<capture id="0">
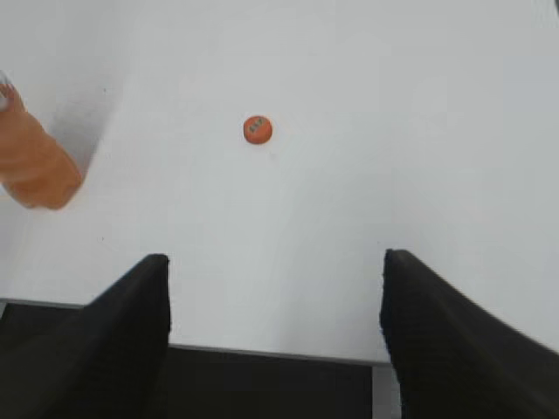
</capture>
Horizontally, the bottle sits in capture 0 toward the left.
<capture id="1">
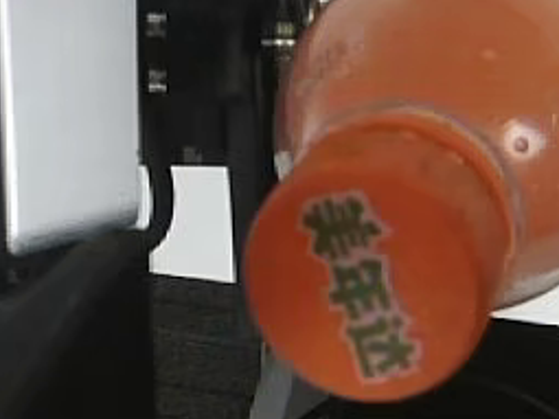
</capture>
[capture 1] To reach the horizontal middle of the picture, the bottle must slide left.
